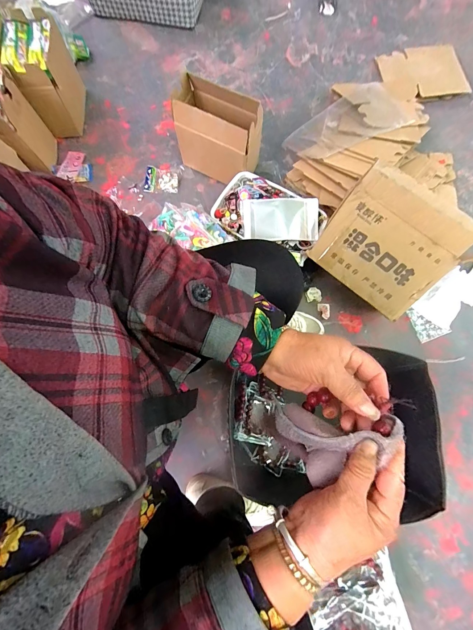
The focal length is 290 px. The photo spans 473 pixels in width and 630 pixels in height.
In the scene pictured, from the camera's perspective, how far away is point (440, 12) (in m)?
1.18

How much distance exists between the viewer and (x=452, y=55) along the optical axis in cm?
102.4

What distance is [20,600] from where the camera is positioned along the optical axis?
13.8 cm

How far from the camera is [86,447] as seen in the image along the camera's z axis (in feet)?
0.61

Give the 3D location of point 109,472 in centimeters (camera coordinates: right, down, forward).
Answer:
(-8.7, 10.7, 19.7)

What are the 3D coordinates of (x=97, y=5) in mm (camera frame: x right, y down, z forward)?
(-514, -1143, 1025)

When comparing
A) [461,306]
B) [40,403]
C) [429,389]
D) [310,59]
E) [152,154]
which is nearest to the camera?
[40,403]

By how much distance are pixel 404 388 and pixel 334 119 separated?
0.85 meters

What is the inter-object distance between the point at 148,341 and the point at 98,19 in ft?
4.72

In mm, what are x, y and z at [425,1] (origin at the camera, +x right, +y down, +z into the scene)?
(788, -1310, 1189)

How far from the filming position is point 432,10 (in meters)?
1.18

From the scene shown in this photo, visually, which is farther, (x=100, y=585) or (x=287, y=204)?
(x=287, y=204)

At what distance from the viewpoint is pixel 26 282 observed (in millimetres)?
189

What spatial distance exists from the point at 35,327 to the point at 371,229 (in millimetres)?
699

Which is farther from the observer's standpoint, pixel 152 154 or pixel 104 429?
pixel 152 154

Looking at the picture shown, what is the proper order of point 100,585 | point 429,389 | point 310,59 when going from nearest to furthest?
point 100,585, point 429,389, point 310,59

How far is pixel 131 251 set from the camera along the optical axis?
284 mm

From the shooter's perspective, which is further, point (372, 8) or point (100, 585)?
point (372, 8)

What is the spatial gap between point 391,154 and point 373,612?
1.06 metres

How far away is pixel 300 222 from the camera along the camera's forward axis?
0.76 meters

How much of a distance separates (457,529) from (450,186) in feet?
3.07

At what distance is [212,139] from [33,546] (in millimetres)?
865

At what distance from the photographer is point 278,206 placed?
749 millimetres
